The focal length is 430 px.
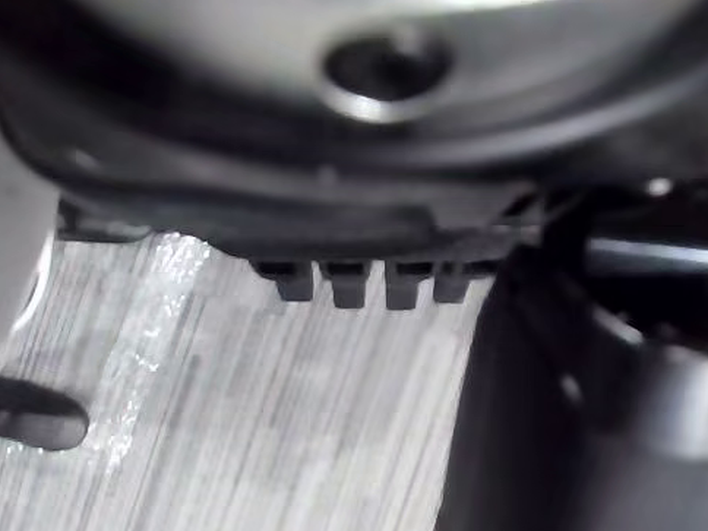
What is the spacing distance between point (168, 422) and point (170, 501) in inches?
4.96

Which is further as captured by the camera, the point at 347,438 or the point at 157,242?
the point at 347,438

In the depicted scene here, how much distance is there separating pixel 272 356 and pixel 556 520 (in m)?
0.63

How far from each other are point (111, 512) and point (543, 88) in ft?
2.51

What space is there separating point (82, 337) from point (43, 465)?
186 mm

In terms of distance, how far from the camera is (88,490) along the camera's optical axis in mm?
596

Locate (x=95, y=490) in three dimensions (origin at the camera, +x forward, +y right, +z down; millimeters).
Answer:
(598, -361, 315)

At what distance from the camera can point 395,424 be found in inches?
28.69

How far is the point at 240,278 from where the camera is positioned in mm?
624

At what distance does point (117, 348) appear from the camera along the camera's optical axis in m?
0.59

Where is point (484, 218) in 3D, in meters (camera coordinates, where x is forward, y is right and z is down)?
(0.055, 0.017, -0.006)

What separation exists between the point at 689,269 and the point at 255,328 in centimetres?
62.4

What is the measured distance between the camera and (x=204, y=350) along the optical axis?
2.034 feet

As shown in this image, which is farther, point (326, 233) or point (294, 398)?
point (294, 398)

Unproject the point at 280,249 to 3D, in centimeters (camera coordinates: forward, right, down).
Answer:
(7.5, -1.2, -0.3)

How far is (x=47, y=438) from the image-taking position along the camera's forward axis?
54.6 centimetres

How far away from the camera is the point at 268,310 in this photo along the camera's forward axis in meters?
0.64

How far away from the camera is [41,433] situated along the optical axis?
541mm

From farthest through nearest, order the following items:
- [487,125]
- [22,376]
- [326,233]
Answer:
[22,376]
[326,233]
[487,125]

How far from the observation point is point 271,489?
67.3 cm

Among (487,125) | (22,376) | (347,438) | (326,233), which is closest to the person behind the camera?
(487,125)

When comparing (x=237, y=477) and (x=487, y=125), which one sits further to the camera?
(x=237, y=477)
